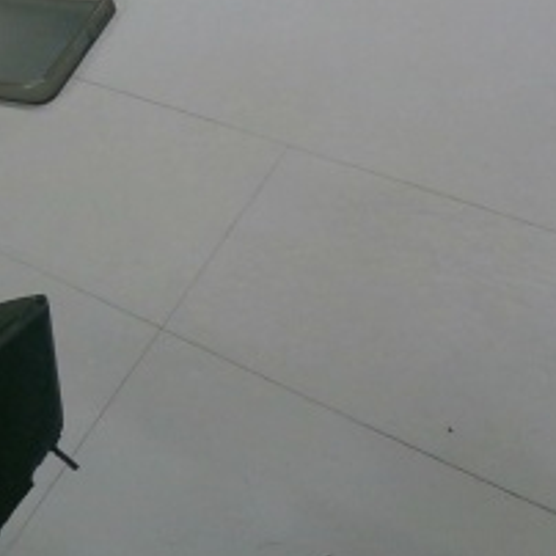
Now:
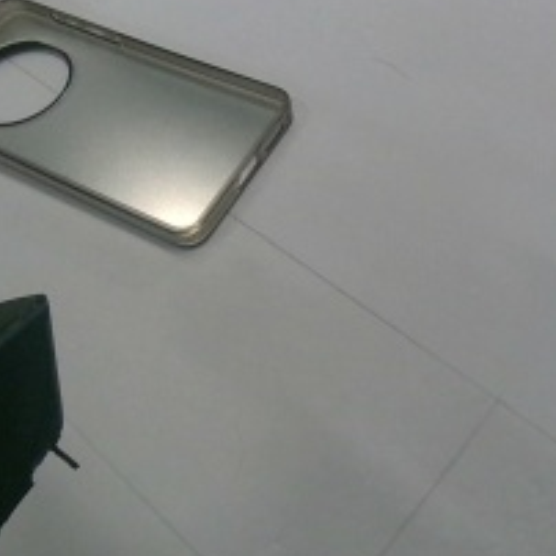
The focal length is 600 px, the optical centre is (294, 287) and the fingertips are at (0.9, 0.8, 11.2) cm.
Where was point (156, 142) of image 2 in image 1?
[3, 40]
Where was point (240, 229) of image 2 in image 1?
[84, 85]
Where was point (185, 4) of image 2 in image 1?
out of view
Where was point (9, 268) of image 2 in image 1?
out of view
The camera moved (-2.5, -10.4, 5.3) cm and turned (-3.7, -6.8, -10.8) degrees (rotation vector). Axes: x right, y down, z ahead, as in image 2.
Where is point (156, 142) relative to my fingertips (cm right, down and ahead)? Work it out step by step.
Match in image 1: (3, 40)
Lens distortion: small
Without the rotation = (3, 40) rotated by (3.7, 6.8, 10.8) degrees = (132, -38)
Parallax in y = -38 - 142 = -180 px
Pixels from centre = -38 - 287 = -325 px
Depth = (focal length * move down - pixels from centre * move ahead) / parallax = (600 * (-10.4) - (-325) * 5.3) / (-180) = (-6240 - (-1722.5)) / (-180) = -4517.5 / (-180) = 25.1 cm
Right of the camera = (x - centre x) * depth / focal length = (156 - 294) * 25.1 / 600 = -5.8 cm
Down from the camera = (y - centre y) * depth / focal length = (142 - 287) * 25.1 / 600 = -6.1 cm
Offset = (right, down, depth) - fingertips = (-5.8, -6.1, 25.1) - (0.9, 0.8, 11.2) = (-6.7, -6.9, 13.9) cm
Between the fingers? no
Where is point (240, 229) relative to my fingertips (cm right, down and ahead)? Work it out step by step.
Match in image 1: (84, 85)
Lens distortion: small
Without the rotation = (84, 85) rotated by (3.7, 6.8, 10.8) degrees = (201, 18)
Parallax in y = 18 - 229 = -211 px
Pixels from centre = 18 - 287 = -269 px
Depth = (focal length * move down - pixels from centre * move ahead) / parallax = (600 * (-10.4) - (-269) * 5.3) / (-211) = (-6240 - (-1425.7)) / (-211) = -4814.3 / (-211) = 22.8 cm
Right of the camera = (x - centre x) * depth / focal length = (240 - 294) * 22.8 / 600 = -2.1 cm
Down from the camera = (y - centre y) * depth / focal length = (229 - 287) * 22.8 / 600 = -2.2 cm
Offset = (right, down, depth) - fingertips = (-2.1, -2.2, 22.8) - (0.9, 0.8, 11.2) = (-3.0, -3.0, 11.6) cm
Between the fingers? no
